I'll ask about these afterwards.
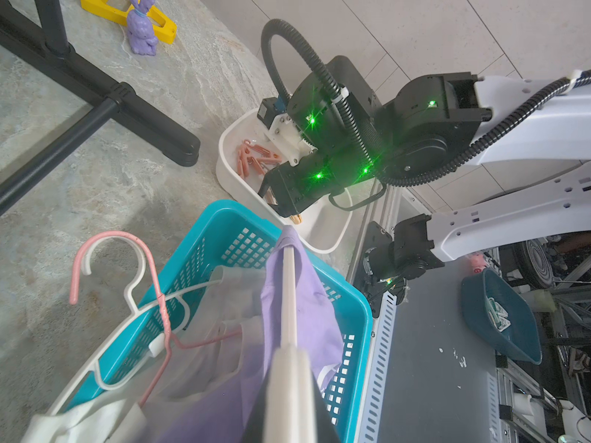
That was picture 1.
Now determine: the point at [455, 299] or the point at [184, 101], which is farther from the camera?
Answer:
The point at [455, 299].
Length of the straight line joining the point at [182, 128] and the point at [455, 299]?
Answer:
About 28.5 inches.
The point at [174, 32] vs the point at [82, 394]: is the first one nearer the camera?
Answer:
No.
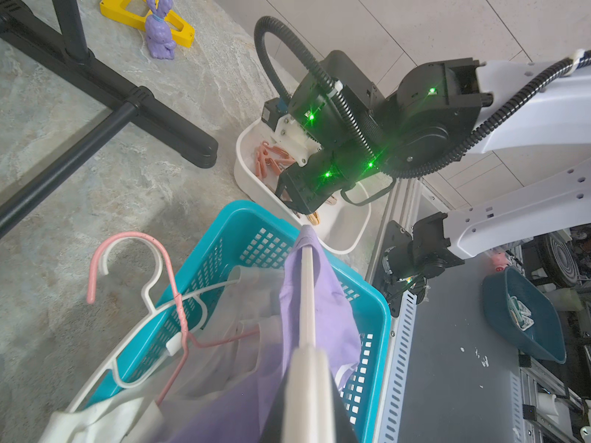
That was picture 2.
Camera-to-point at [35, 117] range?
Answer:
About 12.6 inches.
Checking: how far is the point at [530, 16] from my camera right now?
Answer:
About 16.7 inches.
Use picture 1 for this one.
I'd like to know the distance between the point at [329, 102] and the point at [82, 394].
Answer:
About 11.6 inches.
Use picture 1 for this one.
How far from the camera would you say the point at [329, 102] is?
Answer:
About 9.5 inches.
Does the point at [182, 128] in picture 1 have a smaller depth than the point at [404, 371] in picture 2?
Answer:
Yes.
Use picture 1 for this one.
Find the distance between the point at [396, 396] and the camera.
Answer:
About 17.2 inches.
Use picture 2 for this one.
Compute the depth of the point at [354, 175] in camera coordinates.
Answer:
About 11.6 inches.
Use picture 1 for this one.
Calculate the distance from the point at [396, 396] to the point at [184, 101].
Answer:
About 24.1 inches.
